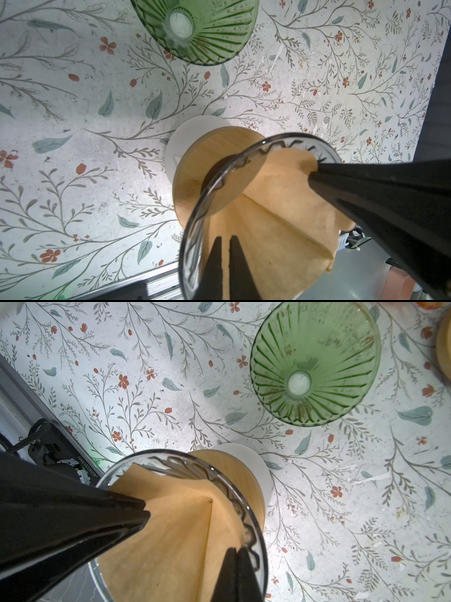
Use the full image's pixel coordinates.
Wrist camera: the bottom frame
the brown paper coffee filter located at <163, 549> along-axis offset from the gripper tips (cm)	2.3
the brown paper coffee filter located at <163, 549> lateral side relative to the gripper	left
